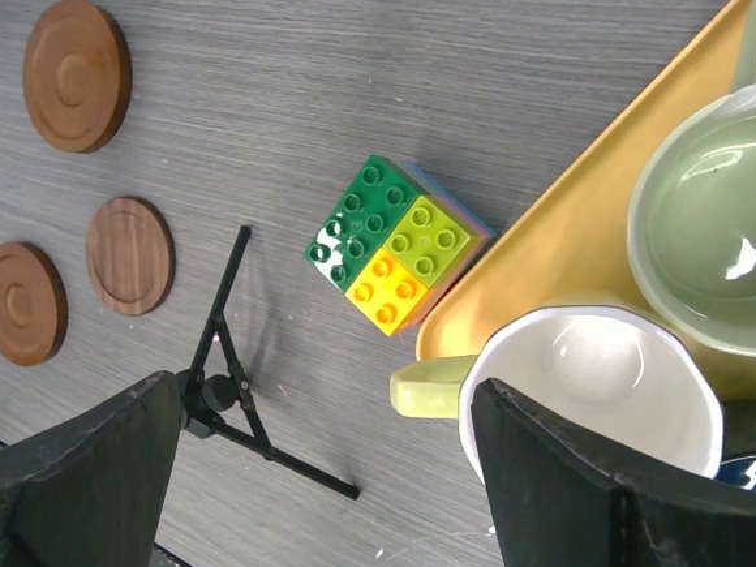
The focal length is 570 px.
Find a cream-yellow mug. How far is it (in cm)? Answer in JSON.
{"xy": [593, 359], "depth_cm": 21.8}
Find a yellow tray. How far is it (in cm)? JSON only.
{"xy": [559, 253], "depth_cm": 28.9}
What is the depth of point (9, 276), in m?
0.49
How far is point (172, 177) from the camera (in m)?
0.40
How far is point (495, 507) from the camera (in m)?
0.13
